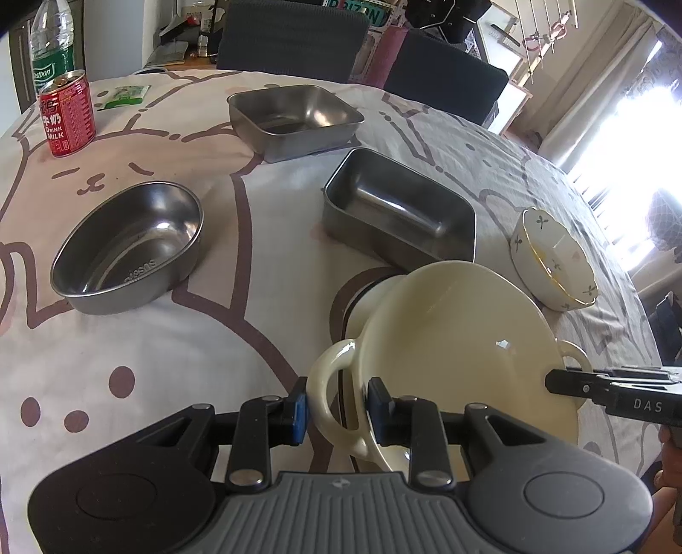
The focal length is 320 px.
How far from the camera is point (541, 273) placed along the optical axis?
11.87 inches

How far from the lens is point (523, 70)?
1480 mm

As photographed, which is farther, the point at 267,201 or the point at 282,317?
the point at 267,201

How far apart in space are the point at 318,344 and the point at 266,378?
0.044m

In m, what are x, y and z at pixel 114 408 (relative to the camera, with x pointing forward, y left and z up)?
(0.162, 0.146, -0.063)

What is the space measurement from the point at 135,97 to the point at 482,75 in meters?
1.014

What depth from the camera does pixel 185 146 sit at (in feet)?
0.932

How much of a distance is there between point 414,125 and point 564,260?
0.312 m

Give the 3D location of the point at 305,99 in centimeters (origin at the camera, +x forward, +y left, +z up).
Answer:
(34.3, 4.3, 27.2)

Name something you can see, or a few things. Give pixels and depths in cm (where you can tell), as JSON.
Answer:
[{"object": "square steel tray", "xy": [294, 116], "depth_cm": 35.2}, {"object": "oval steel bowl", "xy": [127, 245], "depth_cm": 20.6}, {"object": "red milk can", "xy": [67, 114]}, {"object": "cream two-handled bowl", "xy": [464, 341], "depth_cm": 22.1}, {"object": "rectangular steel tray", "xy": [398, 212], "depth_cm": 31.8}, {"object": "clear water bottle", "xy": [52, 43]}]

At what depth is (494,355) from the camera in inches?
8.78

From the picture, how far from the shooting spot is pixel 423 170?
1.243 feet

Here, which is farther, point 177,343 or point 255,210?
point 255,210

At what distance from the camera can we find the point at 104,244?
0.189 metres

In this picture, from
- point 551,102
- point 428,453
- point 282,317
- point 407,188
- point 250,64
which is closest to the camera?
point 428,453

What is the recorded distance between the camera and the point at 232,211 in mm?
260

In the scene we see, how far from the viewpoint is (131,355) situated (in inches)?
7.12

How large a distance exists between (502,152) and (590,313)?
35.2cm
